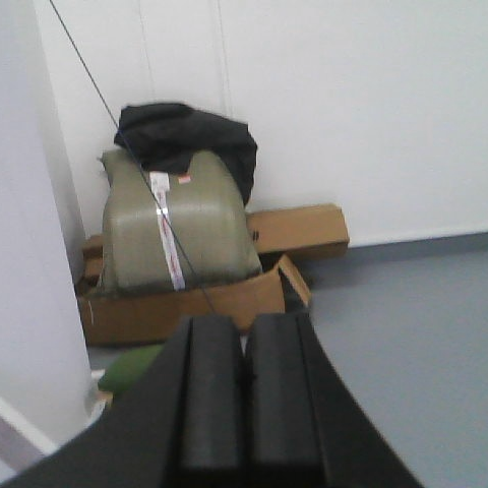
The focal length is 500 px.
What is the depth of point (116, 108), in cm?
230.4
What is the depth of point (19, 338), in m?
1.19
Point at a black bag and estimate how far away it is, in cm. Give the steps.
Location: (188, 138)
Edge pixels: (178, 174), (200, 110)
Apparent span = √((200 − 178)² + (174 − 110)²) = 68 px
Actual span ≈ 29.2 cm
Depth = focal length × actual span ÷ apparent span = 500 × 29.2 ÷ 68 = 214.7 cm
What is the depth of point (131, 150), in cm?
210.4
